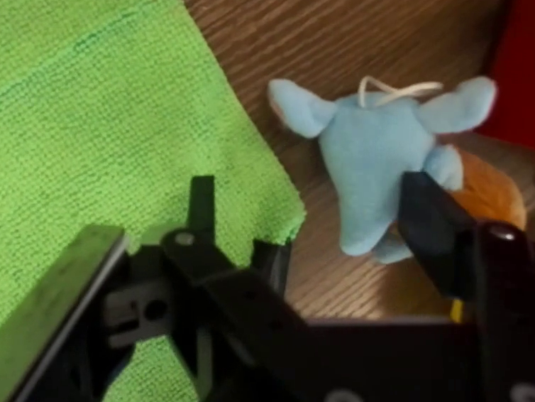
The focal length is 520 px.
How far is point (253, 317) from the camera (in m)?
0.087
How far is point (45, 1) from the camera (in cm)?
16.1
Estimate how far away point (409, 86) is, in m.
0.190
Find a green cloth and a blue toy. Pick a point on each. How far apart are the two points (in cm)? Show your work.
Green cloth: at (22, 140), depth ≈ 16.9 cm
Blue toy: at (374, 157), depth ≈ 16.6 cm
Gap across the image ≈ 11.3 cm
Depth gap = 16.9 - 16.6 = 0.3 cm
Total distance = sqrt(gap across the image^2 + depth gap^2) = sqrt(11.3^2 + 0.3^2) = 11.3 cm
